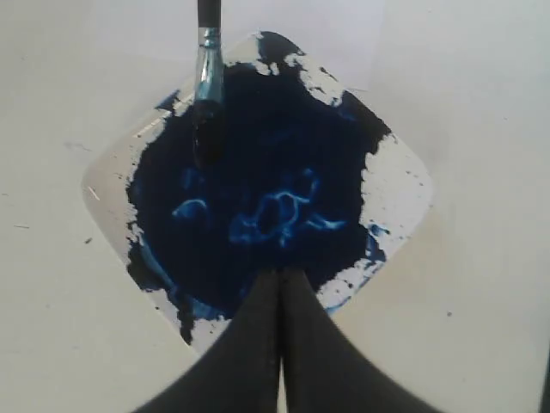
From the wrist camera view, how far is the tray at pixel x=404, y=190 from the fingertips? -> 25.3 cm.
